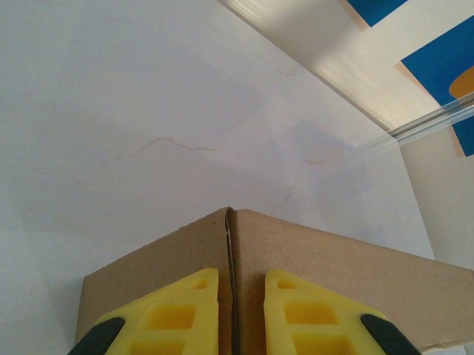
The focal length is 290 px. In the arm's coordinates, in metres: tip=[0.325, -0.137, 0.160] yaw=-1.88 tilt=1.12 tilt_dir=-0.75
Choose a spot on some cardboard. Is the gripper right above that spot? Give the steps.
Cardboard: at (425, 295)
Where the gripper would land: (242, 285)
Gap right in the image ≈ 0.144 m
Gap up in the image ≈ 0.006 m, after correcting for the viewing angle (in raw pixels, the point is below the landing spot)
Image right, in the arm's axes = (cos(yaw), sin(yaw)) = (cos(-1.88), sin(-1.88)) = (-0.304, -0.953)
Image up, in the arm's axes = (-sin(yaw), cos(yaw)) = (0.953, -0.304)
Move = gap right × image right + gap up × image up = 0.144 × (-0.304, -0.953) + 0.006 × (0.953, -0.304) = (-0.038, -0.139) m
New position = tip + move = (0.325, -0.137) + (-0.038, -0.139) = (0.287, -0.276) m
Distance to move = √((-0.038)² + (-0.139)²) = 0.144 m
Lined up (within 0.02 m)? 0.144 ≥ 0.02, so no
